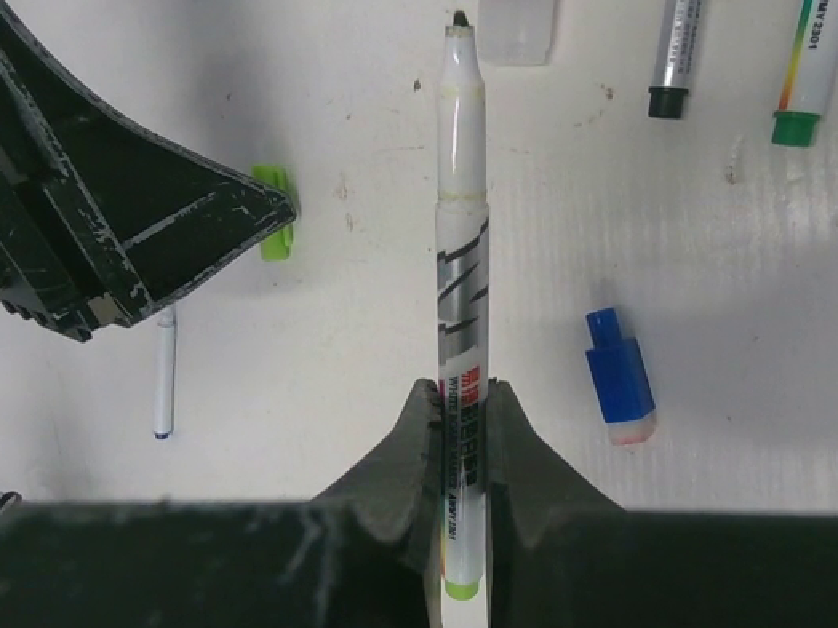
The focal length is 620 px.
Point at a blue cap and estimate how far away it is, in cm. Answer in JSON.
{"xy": [619, 379], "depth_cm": 18.0}
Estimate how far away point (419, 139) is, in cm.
22.1
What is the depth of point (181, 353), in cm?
33.9
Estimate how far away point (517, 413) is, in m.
0.122
